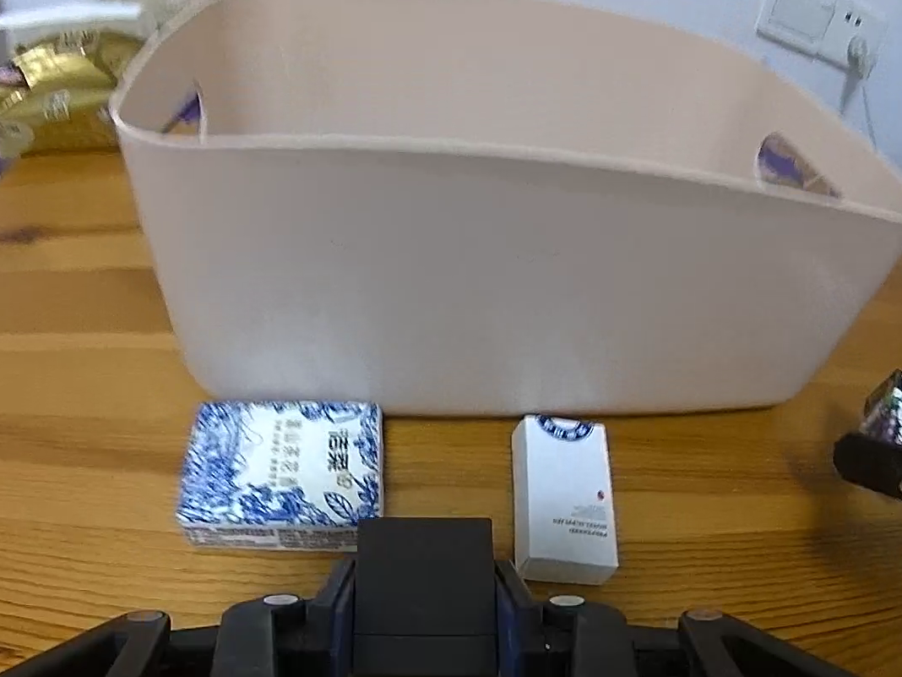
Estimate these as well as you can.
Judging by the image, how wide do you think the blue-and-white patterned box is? 64mm
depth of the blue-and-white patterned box 191mm
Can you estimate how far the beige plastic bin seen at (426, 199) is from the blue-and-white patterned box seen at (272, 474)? 96mm
